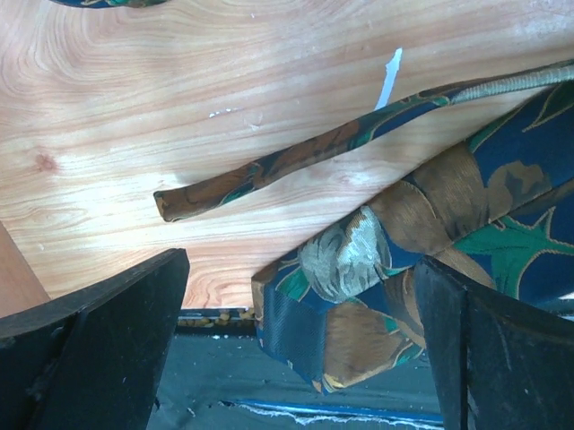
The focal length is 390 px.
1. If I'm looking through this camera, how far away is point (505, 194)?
~13.6 centimeters
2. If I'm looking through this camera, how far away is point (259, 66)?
~16.9 centimeters
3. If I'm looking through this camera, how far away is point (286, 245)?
~21.0 centimeters
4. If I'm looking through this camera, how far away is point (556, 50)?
~12.7 centimeters
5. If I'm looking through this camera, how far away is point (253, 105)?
~17.8 centimeters
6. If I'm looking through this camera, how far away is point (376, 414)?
~24.7 centimeters
